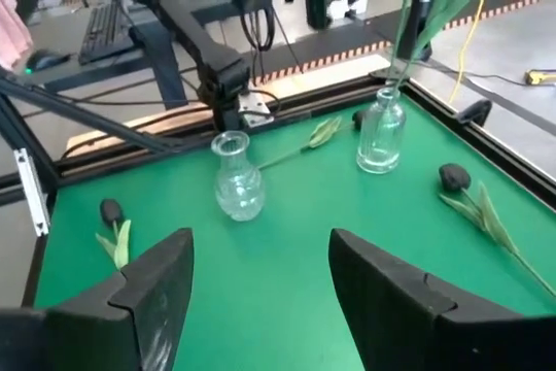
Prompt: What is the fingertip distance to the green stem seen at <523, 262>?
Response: 44.5 centimeters

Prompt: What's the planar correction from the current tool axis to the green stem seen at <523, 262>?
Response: right by 33.6 centimeters, down by 16.6 centimeters

